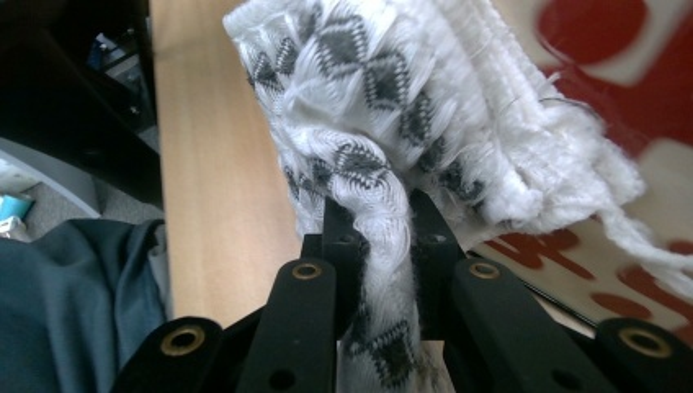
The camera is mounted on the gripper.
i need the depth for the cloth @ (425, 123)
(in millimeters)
85 millimeters
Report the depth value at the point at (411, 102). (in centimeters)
8.2 centimeters
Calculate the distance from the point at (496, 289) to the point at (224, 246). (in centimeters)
17.1 centimeters
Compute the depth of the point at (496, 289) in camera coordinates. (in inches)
2.6 inches
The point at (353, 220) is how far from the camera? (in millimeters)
86 millimeters
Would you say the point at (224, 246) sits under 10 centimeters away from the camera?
no
